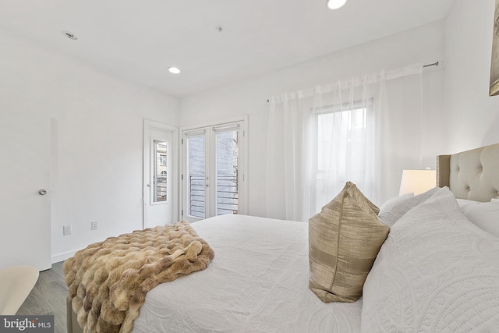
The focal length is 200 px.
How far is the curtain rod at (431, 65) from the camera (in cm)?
213.5
